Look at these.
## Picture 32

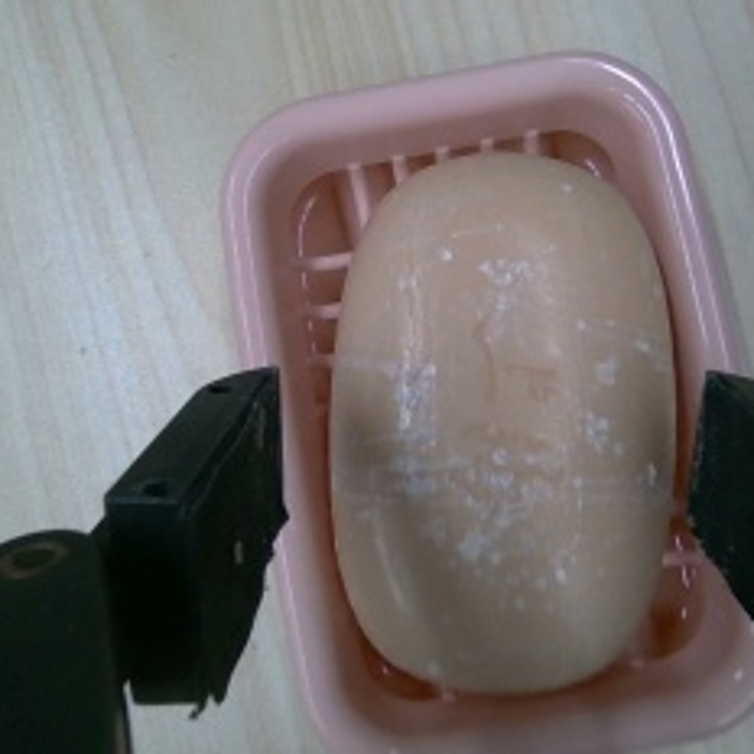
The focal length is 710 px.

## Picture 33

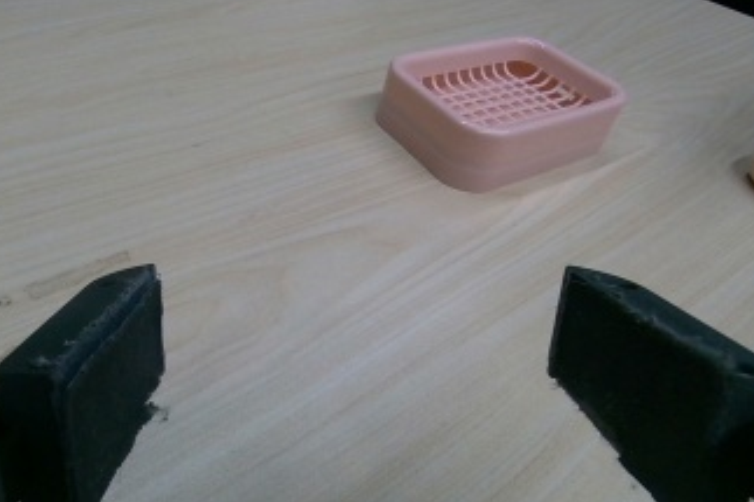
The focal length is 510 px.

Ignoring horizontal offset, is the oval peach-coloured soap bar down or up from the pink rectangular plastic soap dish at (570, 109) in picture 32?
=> down
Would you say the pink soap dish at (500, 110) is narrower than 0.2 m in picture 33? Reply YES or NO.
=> YES
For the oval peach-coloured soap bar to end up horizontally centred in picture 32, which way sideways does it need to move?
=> left
